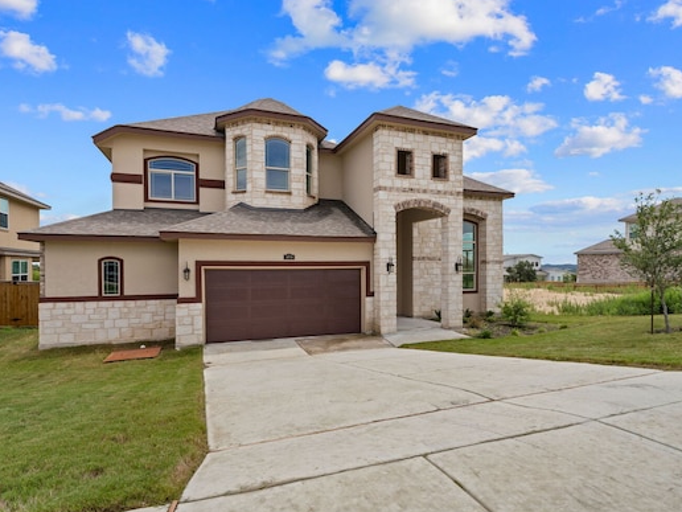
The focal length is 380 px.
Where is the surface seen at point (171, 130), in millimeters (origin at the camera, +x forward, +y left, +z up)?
(14531, 6548, 4834)

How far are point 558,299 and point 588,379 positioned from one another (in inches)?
737

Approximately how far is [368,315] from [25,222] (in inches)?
888

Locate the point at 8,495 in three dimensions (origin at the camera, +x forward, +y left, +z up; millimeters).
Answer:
(3192, 2870, -2064)

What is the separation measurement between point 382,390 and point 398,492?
325 cm

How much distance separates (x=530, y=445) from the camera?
3.86m

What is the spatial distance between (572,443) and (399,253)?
13.5m

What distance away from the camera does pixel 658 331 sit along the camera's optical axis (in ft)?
37.4

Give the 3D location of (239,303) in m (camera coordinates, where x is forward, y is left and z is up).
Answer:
(12.32, 3.32, -1.56)

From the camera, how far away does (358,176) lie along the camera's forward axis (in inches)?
587

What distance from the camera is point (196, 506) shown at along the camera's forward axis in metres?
2.99

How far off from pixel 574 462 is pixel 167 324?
41.2 ft

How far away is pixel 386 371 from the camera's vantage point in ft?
26.2

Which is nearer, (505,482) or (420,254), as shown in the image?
(505,482)

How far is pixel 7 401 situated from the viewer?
6.57 meters

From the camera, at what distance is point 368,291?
13499mm

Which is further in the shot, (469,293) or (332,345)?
(469,293)

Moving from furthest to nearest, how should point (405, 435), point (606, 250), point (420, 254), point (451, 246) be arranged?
point (606, 250), point (420, 254), point (451, 246), point (405, 435)

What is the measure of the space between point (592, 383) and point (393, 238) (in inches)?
307

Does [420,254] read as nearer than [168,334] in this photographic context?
No

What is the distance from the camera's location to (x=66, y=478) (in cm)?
349

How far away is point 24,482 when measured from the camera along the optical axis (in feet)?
11.2

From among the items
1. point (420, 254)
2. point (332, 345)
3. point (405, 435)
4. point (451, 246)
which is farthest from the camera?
point (420, 254)
